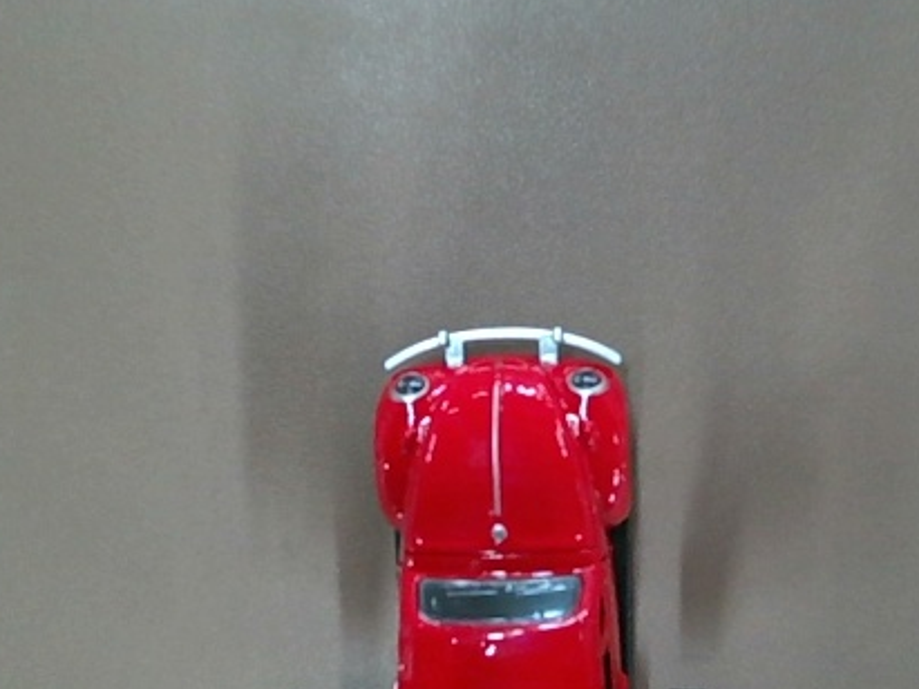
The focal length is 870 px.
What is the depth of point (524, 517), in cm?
13.8
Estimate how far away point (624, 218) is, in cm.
16.4
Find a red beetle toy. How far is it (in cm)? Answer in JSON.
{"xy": [499, 640], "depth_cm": 13.6}
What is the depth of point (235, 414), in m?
0.17
